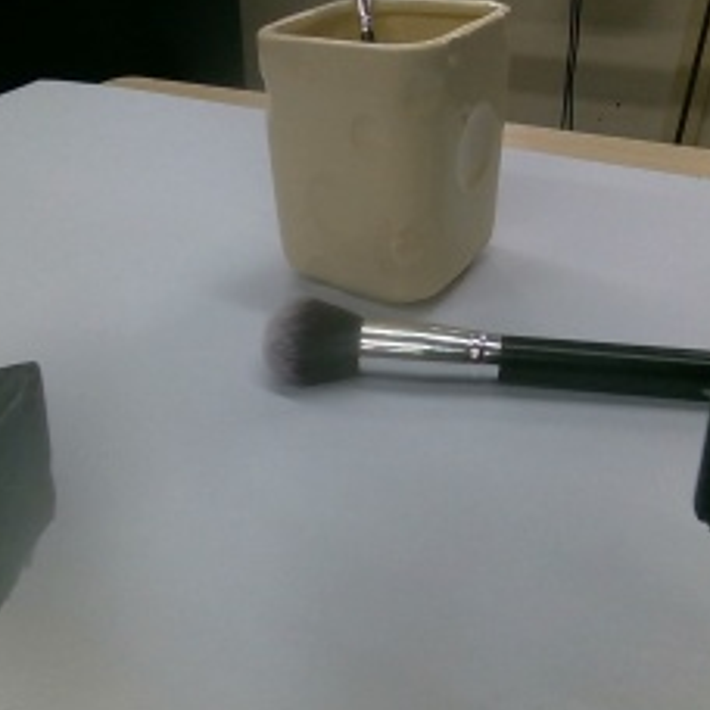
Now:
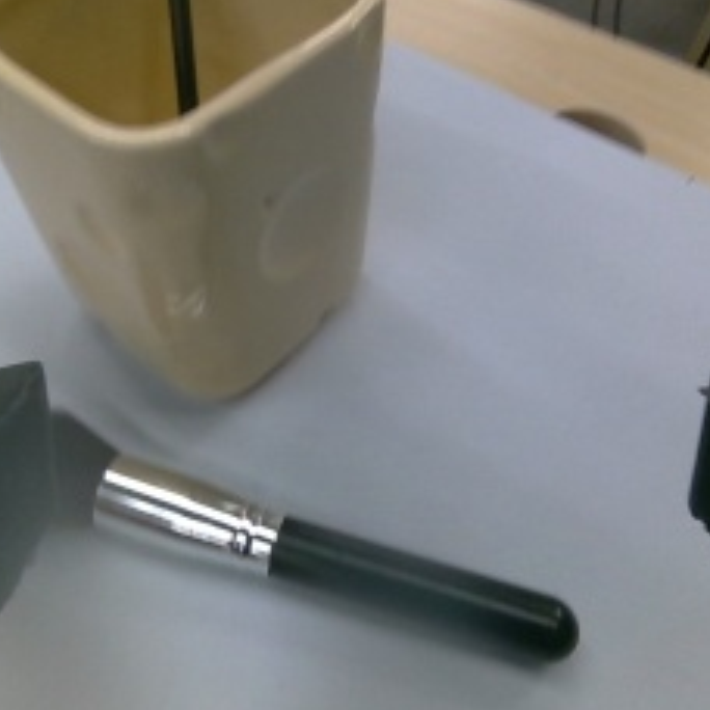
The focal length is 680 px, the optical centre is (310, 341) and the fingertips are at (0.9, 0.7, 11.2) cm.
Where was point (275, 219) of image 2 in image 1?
[465, 135]
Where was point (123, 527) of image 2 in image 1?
[382, 362]
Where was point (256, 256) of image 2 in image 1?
[456, 161]
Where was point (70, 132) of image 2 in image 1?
[368, 53]
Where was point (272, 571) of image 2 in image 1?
[503, 370]
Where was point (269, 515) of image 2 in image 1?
[490, 335]
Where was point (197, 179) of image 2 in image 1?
[442, 73]
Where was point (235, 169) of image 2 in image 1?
[457, 78]
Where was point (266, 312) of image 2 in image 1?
[457, 218]
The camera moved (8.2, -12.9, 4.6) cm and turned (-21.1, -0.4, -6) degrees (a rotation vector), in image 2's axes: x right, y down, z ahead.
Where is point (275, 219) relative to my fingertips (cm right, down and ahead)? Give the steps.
Match in image 1: (465, 135)
Lens distortion: small
Corrected for the turn = (465, 135) rotated by (21.1, 0.4, 6) degrees = (543, -166)
Parallax in y = -166 - 219 = -385 px
Pixels from centre = -166 - 341 = -507 px
Depth = (focal length * move down - pixels from centre * move ahead) / parallax = (680 * (-12.9) - (-507) * 4.6) / (-385) = (-8772 - (-2332.2)) / (-385) = -6439.8 / (-385) = 16.7 cm
Right of the camera = (x - centre x) * depth / focal length = (275 - 310) * 16.7 / 680 = -0.9 cm
Down from the camera = (y - centre y) * depth / focal length = (219 - 341) * 16.7 / 680 = -3.0 cm
Offset = (right, down, depth) - fingertips = (-0.9, -3.0, 16.7) - (0.9, 0.7, 11.2) = (-1.8, -3.7, 5.5) cm
Between the fingers? no
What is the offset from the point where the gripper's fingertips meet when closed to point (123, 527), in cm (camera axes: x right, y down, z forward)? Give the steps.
Match in image 1: (382, 362)
Lens distortion: small
Corrected for the turn = (382, 362) rotated by (21.1, 0.4, 6) degrees = (402, 111)
Parallax in y = 111 - 527 = -416 px
Pixels from centre = 111 - 341 = -230 px
Depth = (focal length * move down - pixels from centre * move ahead) / parallax = (680 * (-12.9) - (-230) * 4.6) / (-416) = (-8772 - (-1058)) / (-416) = -7714 / (-416) = 18.5 cm
Right of the camera = (x - centre x) * depth / focal length = (123 - 310) * 18.5 / 680 = -5.1 cm
Down from the camera = (y - centre y) * depth / focal length = (527 - 341) * 18.5 / 680 = 5.1 cm
Offset = (right, down, depth) - fingertips = (-5.1, 5.1, 18.5) - (0.9, 0.7, 11.2) = (-6.0, 4.4, 7.3) cm
Between the fingers? no
